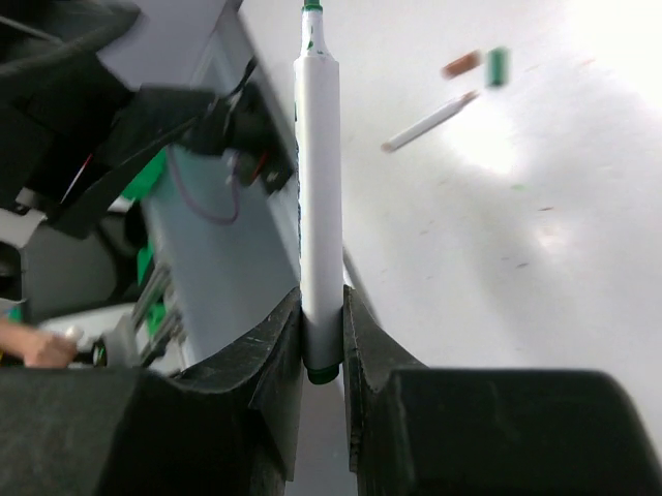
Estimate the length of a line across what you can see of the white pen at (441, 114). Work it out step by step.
True span ≈ 12.0 cm
Opposite edges: (383, 151), (476, 93)
Span in pixels = √((476 − 383)² + (151 − 93)²) = 110 px
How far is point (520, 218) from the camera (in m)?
0.359
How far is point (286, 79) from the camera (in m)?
0.620
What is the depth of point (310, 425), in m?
0.578
